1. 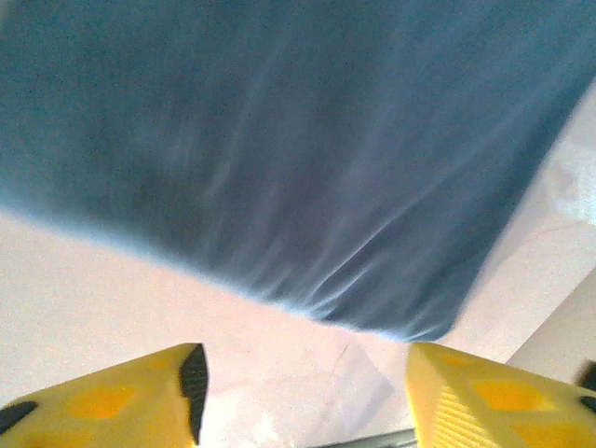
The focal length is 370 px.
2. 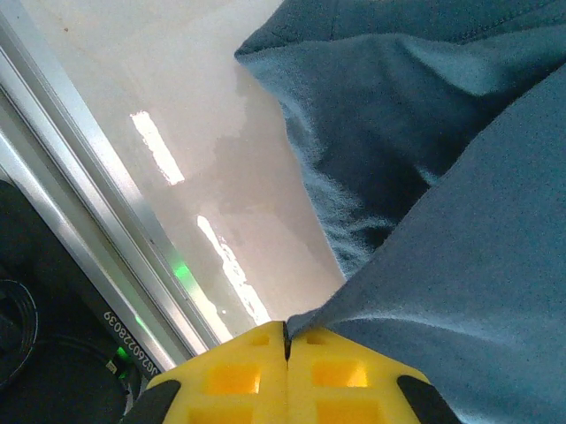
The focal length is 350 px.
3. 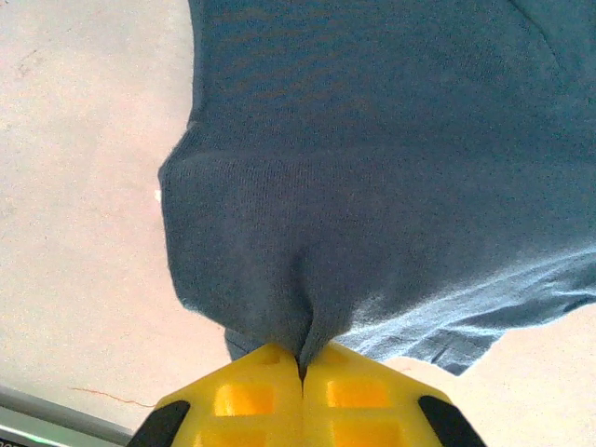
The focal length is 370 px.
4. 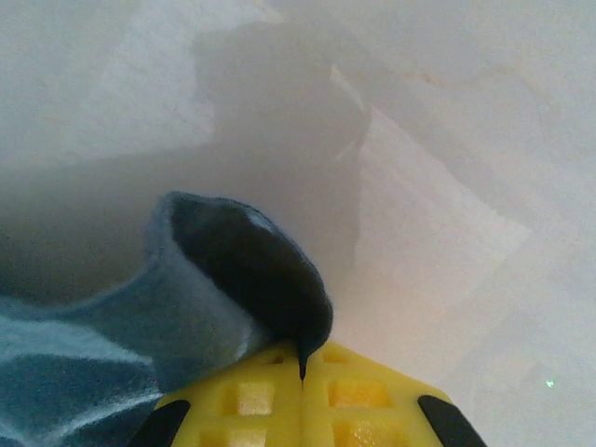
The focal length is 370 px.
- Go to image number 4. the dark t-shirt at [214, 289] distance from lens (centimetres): 8.5
